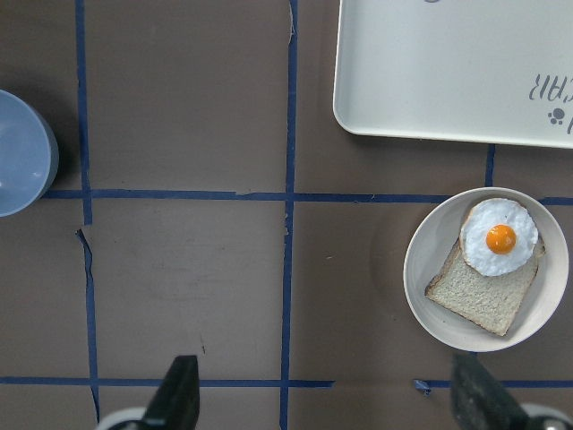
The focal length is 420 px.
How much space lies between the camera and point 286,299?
51.3 cm

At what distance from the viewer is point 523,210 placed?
0.483m

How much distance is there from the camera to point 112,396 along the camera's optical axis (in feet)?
1.717

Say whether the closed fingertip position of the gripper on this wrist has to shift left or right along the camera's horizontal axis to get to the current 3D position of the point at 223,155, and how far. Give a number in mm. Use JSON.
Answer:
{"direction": "left", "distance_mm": 89}

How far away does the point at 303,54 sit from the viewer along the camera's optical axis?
18.70 inches

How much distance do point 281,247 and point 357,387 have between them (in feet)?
0.677

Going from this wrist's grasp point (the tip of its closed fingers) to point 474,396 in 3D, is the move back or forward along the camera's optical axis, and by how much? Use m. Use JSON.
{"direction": "back", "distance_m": 0.034}

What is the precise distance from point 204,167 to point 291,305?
0.197 m

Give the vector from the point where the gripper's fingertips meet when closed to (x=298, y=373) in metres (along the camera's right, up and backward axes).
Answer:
(0.000, -0.141, -0.365)

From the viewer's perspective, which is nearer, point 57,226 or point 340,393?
point 57,226

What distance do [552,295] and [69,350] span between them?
59.4 cm

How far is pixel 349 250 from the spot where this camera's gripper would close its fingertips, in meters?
0.352

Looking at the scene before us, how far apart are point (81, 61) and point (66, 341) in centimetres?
33.6

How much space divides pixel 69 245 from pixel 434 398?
49.4 cm

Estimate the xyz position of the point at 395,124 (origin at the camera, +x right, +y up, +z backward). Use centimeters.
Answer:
(12.5, 10.8, -48.7)

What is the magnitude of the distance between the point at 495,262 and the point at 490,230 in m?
0.040

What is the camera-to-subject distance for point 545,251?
501 mm

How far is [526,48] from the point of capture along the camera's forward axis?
0.480 meters

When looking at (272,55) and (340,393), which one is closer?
(272,55)

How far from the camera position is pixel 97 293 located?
0.505m

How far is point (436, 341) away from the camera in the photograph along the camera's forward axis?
525 mm

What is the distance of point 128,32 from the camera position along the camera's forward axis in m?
0.467

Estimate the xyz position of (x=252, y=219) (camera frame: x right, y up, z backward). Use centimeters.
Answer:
(-4.3, -0.3, -49.8)

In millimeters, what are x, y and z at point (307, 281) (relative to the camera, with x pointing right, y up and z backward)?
(23, -80, -510)
